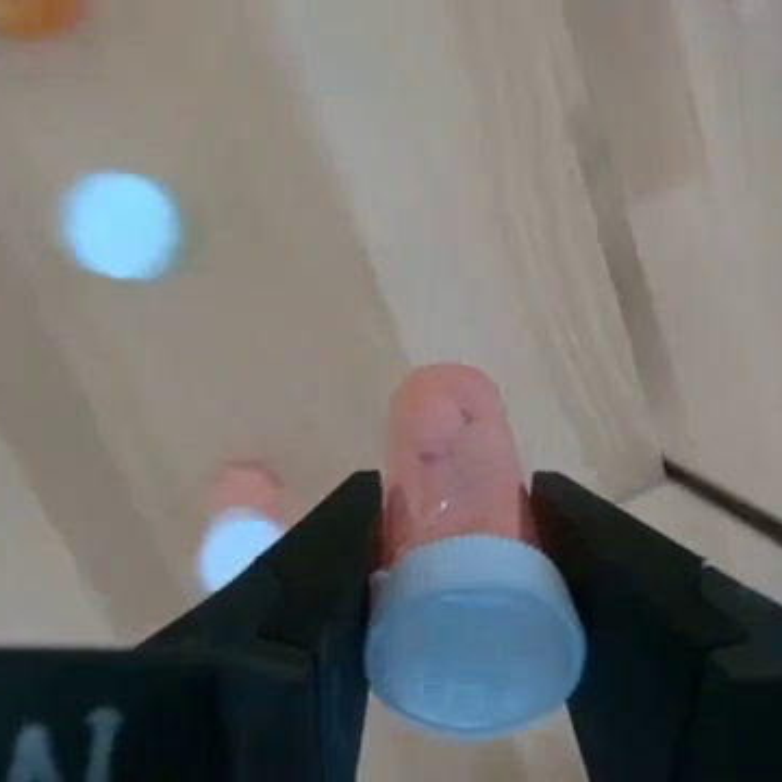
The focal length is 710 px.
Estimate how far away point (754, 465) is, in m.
0.355
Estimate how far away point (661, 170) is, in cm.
31.3
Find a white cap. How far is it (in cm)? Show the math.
Pixel: (478, 637)
Endpoints: (369, 672), (573, 604)
Span in pixels = sqrt((573 - 369)^2 + (672 - 604)^2) = 215 px
True span: about 2.4 cm
Depth = focal length * true span / span in pixels = 710 * 2.4 / 215 = 7.9 cm
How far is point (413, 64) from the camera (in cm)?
24.0
